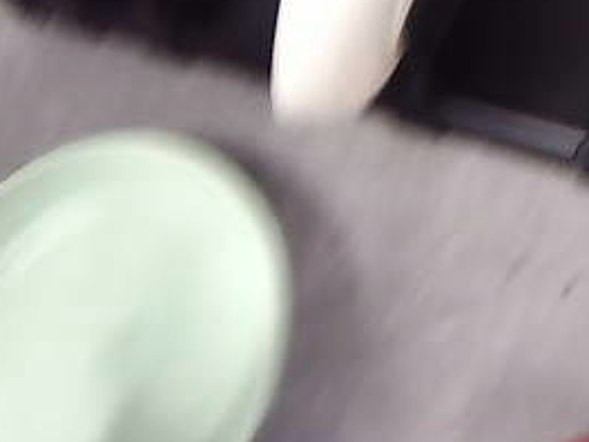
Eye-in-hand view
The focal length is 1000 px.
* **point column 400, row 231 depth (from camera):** 44.0 cm
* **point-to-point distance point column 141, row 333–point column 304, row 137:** 11.5 cm
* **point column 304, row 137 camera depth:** 47.3 cm
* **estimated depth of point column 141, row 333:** 46.6 cm
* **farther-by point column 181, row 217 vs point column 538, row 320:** 7.1 cm
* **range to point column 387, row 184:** 45.0 cm
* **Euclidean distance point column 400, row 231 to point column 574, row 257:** 7.8 cm
